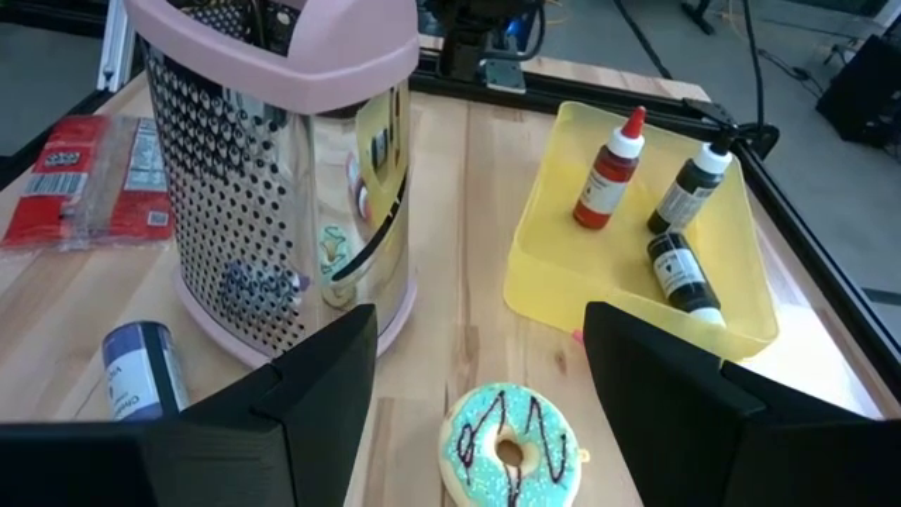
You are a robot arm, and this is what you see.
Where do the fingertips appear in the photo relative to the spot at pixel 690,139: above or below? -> Below.
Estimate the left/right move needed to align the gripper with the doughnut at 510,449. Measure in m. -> 0.026 m right.
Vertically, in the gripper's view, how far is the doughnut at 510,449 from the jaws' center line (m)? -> 0.149 m down.
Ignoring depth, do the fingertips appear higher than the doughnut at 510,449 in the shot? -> Yes.
